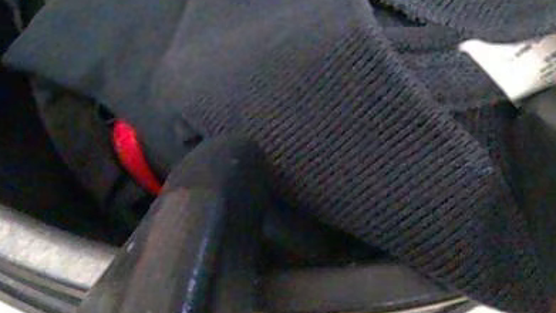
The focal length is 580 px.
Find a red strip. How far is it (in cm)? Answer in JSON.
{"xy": [127, 145], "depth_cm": 21.9}
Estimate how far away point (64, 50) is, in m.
0.211
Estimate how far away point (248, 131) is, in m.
0.113
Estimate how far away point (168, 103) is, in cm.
12.9
